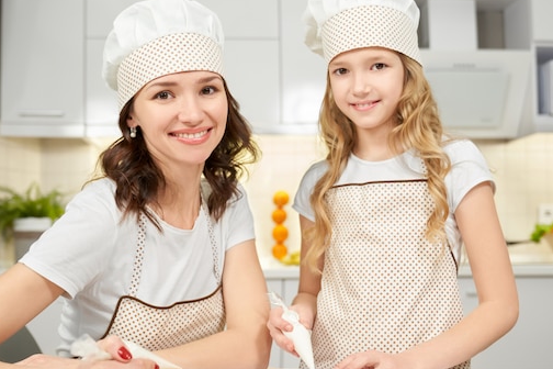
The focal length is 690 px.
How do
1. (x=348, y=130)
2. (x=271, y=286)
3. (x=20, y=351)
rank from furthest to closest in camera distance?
(x=271, y=286) > (x=348, y=130) > (x=20, y=351)

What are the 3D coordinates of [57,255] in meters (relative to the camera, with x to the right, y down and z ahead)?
(-0.35, 0.11, 1.10)

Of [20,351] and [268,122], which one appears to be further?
[268,122]

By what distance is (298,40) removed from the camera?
3.21 metres

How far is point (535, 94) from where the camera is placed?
3.26 meters

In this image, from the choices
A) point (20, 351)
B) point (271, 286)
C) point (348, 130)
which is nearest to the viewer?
point (20, 351)

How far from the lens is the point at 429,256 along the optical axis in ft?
4.58

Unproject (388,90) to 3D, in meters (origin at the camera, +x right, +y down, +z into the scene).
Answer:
(0.23, -0.19, 1.41)

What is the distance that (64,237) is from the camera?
1126 millimetres

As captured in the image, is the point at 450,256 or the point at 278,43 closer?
the point at 450,256

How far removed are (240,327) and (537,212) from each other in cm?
263

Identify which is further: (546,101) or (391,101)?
(546,101)

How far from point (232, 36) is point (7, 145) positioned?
46.0 inches

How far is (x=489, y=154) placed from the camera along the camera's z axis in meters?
3.53

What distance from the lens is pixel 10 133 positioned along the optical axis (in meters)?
3.14

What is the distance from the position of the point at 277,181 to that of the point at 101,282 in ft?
7.48

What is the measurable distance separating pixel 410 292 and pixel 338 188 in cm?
28

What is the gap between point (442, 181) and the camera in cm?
138

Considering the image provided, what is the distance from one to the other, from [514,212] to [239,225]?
7.98 feet

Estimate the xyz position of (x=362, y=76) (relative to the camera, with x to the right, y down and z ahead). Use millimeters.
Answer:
(177, -222, 1415)

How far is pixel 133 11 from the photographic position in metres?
1.29

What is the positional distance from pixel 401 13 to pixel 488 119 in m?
1.92

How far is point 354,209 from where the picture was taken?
1465 millimetres
